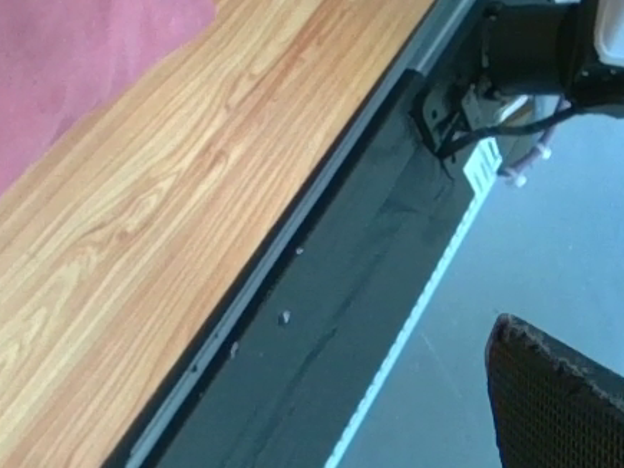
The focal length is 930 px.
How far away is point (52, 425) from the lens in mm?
410

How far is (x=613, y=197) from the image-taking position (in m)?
0.892

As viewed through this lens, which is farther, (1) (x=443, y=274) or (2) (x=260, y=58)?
(1) (x=443, y=274)

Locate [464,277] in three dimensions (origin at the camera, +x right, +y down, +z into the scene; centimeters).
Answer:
(10.7, 3.1, 68.3)

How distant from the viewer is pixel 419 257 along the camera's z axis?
0.633 metres

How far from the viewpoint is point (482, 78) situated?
2.136 feet

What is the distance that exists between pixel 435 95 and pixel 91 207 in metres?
0.280

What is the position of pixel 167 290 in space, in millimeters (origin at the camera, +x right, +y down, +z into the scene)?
(-72, 28, 457)

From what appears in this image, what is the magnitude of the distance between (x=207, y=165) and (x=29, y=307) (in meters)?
0.123

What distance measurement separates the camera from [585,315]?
864 millimetres

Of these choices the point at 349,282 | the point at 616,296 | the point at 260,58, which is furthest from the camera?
the point at 616,296

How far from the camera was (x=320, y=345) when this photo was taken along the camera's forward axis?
556 millimetres

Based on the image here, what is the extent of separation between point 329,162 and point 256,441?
0.169 m

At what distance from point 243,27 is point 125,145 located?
0.100 m

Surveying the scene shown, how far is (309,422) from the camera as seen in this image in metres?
0.555

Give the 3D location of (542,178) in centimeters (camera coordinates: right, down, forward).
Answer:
(18.3, -4.5, 77.1)

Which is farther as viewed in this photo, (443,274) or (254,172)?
(443,274)

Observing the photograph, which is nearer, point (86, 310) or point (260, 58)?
point (86, 310)

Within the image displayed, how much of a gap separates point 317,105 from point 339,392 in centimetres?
17.5

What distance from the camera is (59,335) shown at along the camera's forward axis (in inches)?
16.04

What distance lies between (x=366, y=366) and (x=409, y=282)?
0.220 ft

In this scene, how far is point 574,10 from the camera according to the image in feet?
2.025

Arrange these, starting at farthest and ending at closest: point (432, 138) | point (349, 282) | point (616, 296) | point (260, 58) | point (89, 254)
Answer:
point (616, 296) → point (432, 138) → point (349, 282) → point (260, 58) → point (89, 254)
